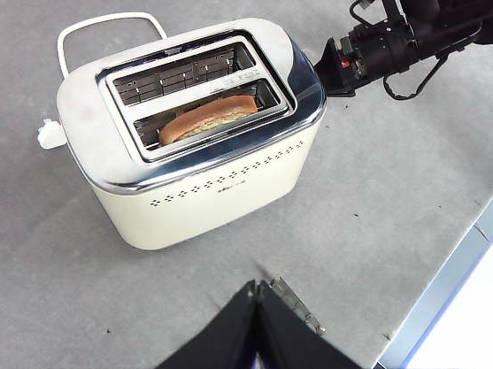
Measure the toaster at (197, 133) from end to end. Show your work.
True span: about 23.7 cm
Endpoints: (65, 137), (316, 131)
Span in the image = sqrt((316 - 65)^2 + (137 - 131)^2) = 251 px
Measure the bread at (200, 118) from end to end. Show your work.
True span: about 9.6 cm
Endpoints: (160, 133), (254, 100)
Span in the image = sqrt((254 - 160)^2 + (133 - 100)^2) = 100 px
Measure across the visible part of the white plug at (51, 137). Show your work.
True span: about 3.8 cm
Endpoints: (46, 119), (54, 147)
Span in the image = sqrt((54 - 46)^2 + (147 - 119)^2) = 29 px
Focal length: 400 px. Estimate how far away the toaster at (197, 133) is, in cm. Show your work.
Distance = focal length * true span / span in the image = 400 * 23.7 / 251 = 37.8 cm
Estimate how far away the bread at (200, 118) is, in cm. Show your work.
Distance = focal length * true span / span in the image = 400 * 9.6 / 100 = 38.4 cm
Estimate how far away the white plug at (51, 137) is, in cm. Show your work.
Distance = focal length * true span / span in the image = 400 * 3.8 / 29 = 52.4 cm
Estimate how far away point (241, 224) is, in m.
0.537
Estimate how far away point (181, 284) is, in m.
0.496
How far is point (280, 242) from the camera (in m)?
0.532
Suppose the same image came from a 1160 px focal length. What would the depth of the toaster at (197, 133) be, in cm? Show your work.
Distance = focal length * true span / span in the image = 1160 * 23.7 / 251 = 109.5 cm
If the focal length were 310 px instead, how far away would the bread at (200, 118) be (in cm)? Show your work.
Distance = focal length * true span / span in the image = 310 * 9.6 / 100 = 29.8 cm
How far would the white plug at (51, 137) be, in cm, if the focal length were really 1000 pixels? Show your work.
Distance = focal length * true span / span in the image = 1000 * 3.8 / 29 = 131.0 cm
